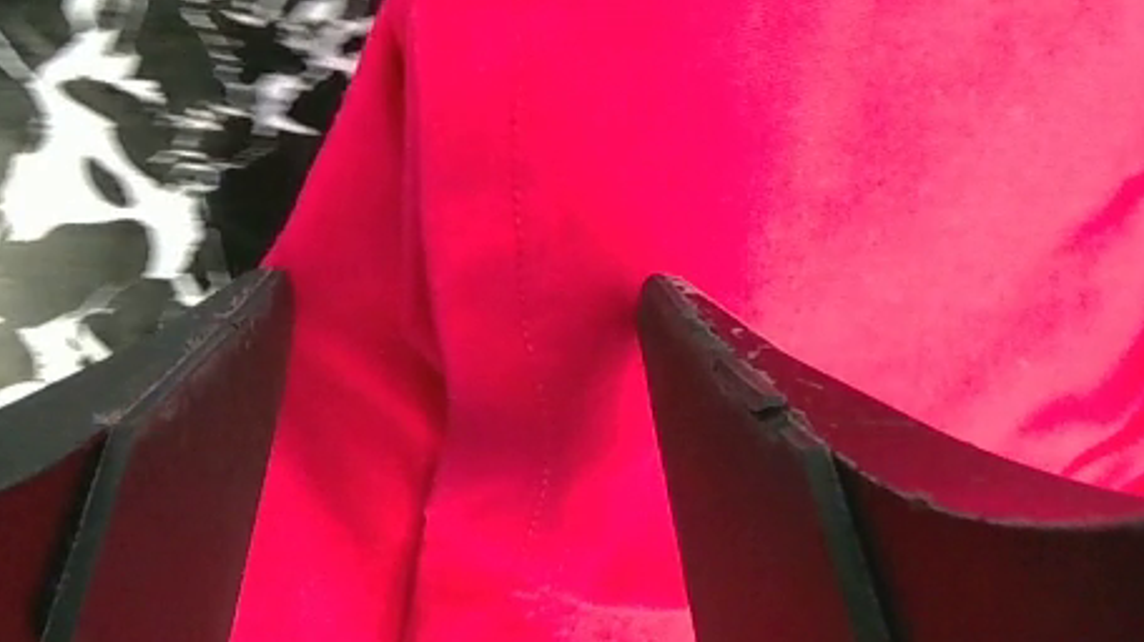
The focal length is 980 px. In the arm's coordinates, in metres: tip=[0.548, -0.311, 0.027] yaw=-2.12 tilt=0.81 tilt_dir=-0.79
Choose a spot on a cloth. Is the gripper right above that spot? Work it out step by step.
Cloth: pixel (758, 18)
Going straight down, the gripper lands at: (457, 306)
Offset right in the picture ≈ 0.046 m
Offset up in the picture ≈ 0.045 m
Picture right, in the arm's axes = (cos(yaw), sin(yaw)) = (cos(-2.12), sin(-2.12)) = (-0.522, -0.853)
Picture up, in the arm's axes = (-sin(yaw), cos(yaw)) = (0.853, -0.522)
Move = offset right × picture right + offset up × picture up = 0.046 × (-0.522, -0.853) + 0.045 × (0.853, -0.522) = (0.014, -0.063) m
Target = tip + move = (0.548, -0.311) + (0.014, -0.063) = (0.562, -0.374) m
Distance to move = √(0.014² + (-0.063)²) = 0.065 m
Lined up (within 0.02 m)? 0.065 ≥ 0.02, so no
